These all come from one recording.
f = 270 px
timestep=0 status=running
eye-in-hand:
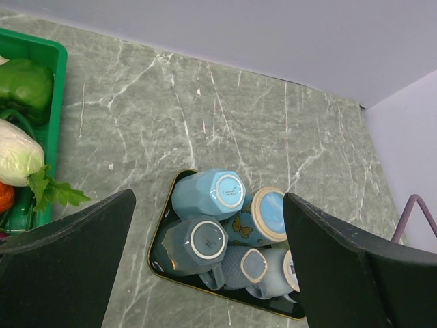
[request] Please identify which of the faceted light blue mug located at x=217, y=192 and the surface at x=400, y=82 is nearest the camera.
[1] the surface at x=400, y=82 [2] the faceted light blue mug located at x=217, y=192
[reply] 2
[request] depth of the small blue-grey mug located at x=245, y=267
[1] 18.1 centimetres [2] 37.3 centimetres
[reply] 2
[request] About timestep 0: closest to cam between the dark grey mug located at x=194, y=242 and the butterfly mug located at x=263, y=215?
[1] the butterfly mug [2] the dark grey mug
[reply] 2
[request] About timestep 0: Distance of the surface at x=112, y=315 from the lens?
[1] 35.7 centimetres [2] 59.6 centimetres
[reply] 1
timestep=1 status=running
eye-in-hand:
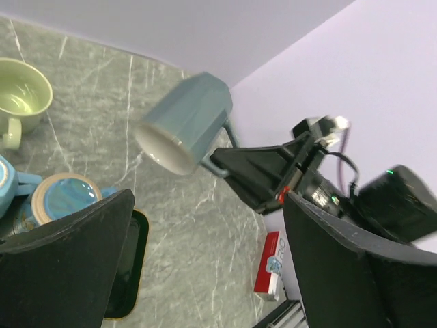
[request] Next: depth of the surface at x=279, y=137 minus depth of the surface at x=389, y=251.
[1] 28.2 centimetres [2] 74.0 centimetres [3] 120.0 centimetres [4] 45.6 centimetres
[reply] 2
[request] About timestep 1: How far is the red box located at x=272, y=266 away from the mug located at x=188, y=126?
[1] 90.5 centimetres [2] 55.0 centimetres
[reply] 2
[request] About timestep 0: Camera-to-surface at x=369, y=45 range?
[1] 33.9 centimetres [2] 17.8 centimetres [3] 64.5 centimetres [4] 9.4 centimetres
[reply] 3
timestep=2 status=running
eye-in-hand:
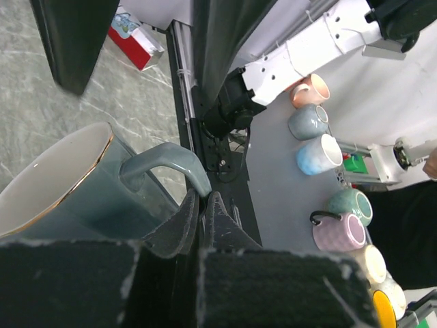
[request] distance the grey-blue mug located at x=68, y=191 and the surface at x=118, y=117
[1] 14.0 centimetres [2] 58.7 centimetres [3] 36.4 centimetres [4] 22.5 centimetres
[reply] 3
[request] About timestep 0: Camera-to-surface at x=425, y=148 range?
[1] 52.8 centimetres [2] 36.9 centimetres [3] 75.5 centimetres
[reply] 3
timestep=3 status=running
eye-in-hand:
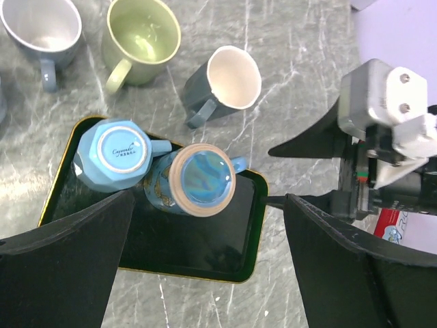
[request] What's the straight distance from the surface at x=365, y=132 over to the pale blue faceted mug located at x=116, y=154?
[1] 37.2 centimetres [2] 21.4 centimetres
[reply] 2
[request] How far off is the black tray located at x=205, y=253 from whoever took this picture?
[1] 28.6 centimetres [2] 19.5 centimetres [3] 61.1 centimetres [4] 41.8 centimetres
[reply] 4
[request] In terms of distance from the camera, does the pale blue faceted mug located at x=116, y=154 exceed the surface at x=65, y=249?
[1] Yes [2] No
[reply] 1
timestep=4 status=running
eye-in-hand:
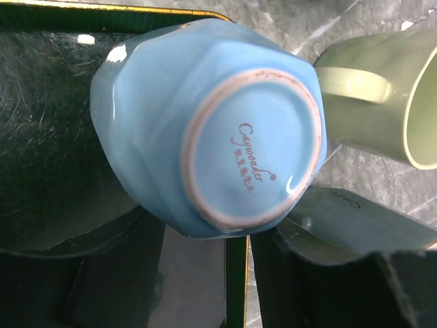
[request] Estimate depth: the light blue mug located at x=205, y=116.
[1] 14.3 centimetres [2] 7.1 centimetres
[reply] 2
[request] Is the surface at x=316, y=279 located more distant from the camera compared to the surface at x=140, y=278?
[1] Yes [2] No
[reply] 2
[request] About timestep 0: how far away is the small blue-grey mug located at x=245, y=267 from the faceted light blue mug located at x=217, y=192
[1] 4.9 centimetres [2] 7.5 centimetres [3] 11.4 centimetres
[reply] 3
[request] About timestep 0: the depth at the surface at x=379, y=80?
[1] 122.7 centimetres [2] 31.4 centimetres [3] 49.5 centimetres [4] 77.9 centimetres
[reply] 4
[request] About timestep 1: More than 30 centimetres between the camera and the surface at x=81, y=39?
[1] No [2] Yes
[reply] 2
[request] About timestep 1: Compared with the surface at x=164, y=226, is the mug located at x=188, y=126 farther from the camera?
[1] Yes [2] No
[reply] 2
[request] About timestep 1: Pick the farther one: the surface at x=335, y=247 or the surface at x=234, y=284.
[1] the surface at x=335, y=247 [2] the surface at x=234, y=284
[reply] 2
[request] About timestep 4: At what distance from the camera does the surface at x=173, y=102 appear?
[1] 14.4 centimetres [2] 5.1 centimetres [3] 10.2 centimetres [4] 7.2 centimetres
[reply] 4
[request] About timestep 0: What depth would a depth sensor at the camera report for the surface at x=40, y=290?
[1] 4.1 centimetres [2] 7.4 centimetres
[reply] 2
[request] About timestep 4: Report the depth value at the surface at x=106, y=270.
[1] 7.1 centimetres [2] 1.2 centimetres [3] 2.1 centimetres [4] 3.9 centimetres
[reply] 1
